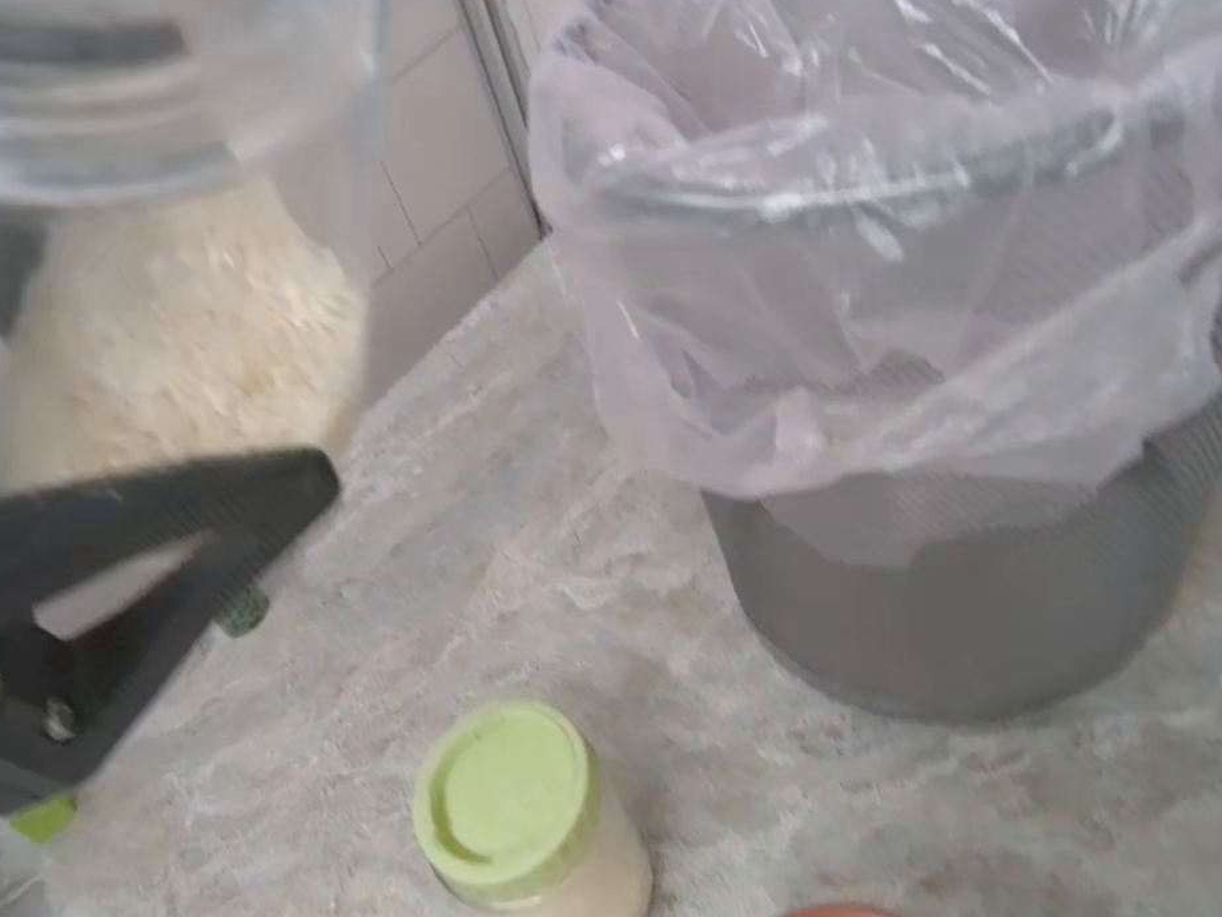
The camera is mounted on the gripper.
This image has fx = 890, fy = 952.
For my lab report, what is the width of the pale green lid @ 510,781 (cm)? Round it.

8

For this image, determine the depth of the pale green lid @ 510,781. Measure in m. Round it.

0.38

